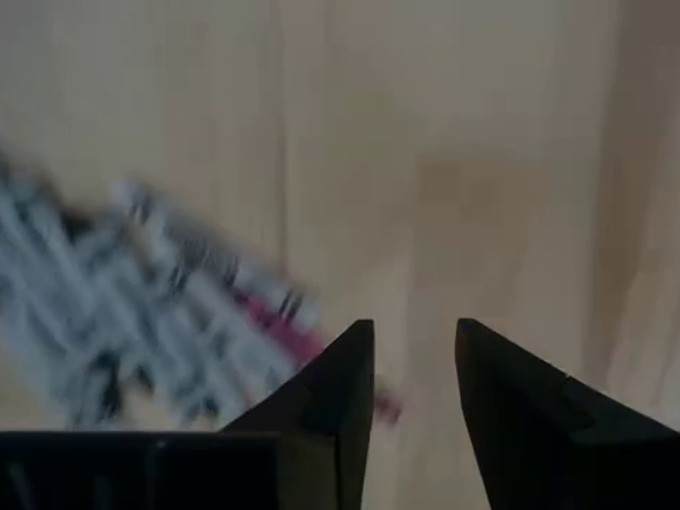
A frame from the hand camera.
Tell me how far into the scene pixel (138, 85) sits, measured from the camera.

Looks like 0.152 m.

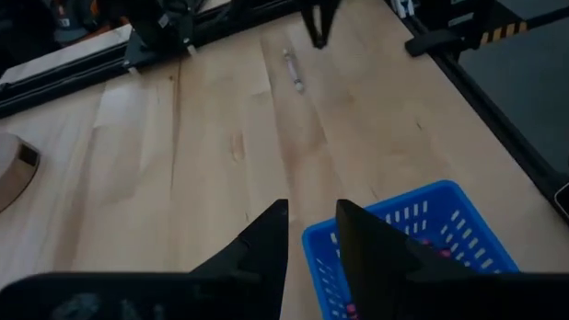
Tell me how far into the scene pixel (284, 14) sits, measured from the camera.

Looks like 0.486 m.

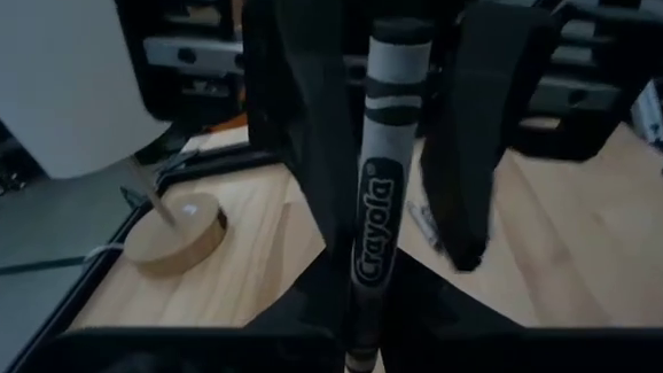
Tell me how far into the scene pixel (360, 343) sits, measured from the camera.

Looks like 0.082 m.

